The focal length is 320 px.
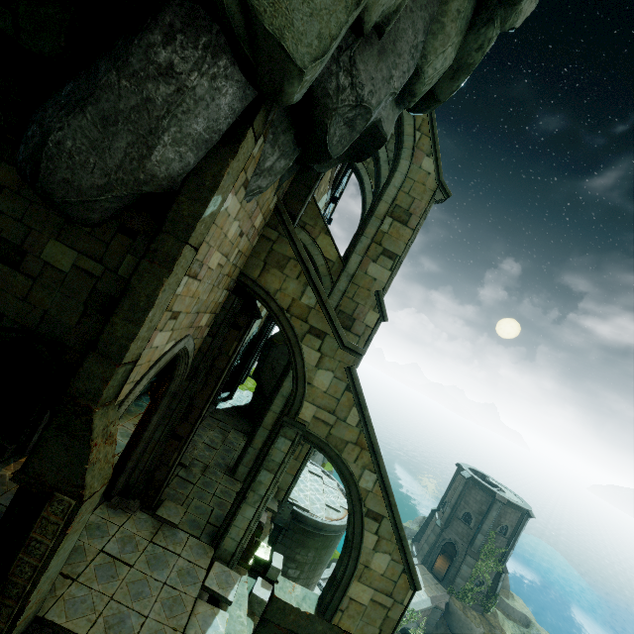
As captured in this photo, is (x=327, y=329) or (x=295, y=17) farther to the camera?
(x=327, y=329)

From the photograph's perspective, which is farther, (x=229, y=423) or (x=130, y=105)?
(x=229, y=423)

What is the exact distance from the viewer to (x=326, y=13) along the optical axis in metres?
4.74

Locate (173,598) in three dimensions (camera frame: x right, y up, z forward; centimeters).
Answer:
(-349, -687, 773)

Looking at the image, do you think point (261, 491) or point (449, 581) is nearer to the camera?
point (261, 491)

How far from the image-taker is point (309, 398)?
9.77 meters

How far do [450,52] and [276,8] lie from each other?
5286 millimetres

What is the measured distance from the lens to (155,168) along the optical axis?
515 cm

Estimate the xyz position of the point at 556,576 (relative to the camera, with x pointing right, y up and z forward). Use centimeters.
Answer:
(5127, -5552, 6794)

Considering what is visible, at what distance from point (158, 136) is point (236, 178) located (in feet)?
5.17

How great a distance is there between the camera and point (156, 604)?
24.3ft

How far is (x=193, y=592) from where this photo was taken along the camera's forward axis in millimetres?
8102

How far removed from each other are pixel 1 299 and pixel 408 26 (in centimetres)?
959

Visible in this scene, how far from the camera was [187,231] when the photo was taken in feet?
18.5

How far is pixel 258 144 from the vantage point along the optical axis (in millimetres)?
6199

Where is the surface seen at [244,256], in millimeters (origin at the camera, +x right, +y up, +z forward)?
(-2123, 1776, 9242)

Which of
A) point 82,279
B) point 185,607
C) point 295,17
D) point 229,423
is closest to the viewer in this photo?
point 295,17

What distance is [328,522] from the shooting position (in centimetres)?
1443

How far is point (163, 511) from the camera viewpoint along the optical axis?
9859mm

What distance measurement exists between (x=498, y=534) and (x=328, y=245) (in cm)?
3169

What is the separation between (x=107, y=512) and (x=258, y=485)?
425 cm

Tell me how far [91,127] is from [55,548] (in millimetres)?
6925

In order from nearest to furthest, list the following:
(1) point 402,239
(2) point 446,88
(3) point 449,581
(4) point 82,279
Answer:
(4) point 82,279
(2) point 446,88
(1) point 402,239
(3) point 449,581
